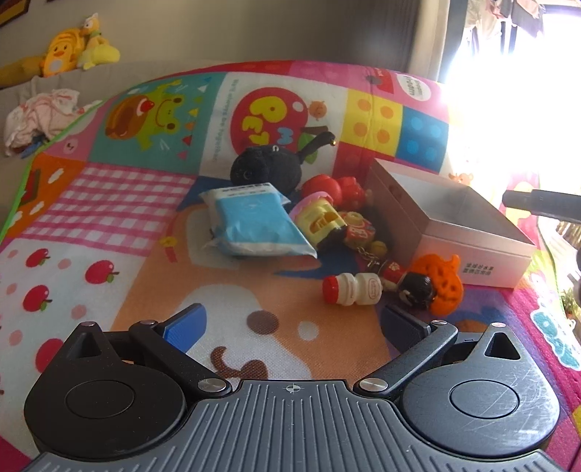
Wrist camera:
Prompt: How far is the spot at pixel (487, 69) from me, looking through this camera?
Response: 1.589 m

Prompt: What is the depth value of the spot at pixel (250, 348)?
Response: 0.166 m

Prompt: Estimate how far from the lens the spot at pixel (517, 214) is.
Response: 0.482 m

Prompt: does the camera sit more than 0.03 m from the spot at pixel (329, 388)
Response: yes

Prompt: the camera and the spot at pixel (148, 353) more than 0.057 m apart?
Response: yes

